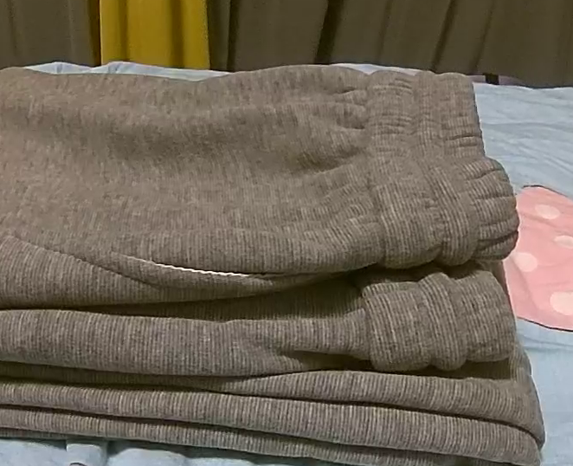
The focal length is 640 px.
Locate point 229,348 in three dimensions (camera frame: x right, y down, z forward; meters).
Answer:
(-0.018, 0.036, 0.198)

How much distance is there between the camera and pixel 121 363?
0.630 ft

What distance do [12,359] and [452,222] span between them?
0.494 feet

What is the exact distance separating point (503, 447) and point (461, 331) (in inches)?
1.66

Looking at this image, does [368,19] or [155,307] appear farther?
[368,19]

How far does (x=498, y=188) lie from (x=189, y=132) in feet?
0.485

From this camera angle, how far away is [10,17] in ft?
3.868

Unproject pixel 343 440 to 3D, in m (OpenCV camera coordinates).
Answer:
(0.018, 0.066, 0.198)

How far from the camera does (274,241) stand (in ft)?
0.667

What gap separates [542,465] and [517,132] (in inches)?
12.35

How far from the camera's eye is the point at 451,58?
1.267 m

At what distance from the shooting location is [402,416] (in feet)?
0.656

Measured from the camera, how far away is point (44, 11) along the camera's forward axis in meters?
1.175

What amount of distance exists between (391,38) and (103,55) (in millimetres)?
569

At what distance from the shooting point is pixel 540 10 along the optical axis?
1211 millimetres

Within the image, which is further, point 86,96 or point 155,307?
point 86,96

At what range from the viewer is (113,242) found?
0.201 m

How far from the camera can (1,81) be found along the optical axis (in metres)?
0.361

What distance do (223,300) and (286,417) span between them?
43 mm

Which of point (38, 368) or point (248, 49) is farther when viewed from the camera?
point (248, 49)

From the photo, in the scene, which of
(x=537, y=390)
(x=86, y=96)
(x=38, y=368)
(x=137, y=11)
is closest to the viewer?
(x=38, y=368)

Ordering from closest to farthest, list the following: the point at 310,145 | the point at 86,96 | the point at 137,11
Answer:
1. the point at 310,145
2. the point at 86,96
3. the point at 137,11

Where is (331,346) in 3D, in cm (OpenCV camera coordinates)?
(1.4, 3.6, 20.4)
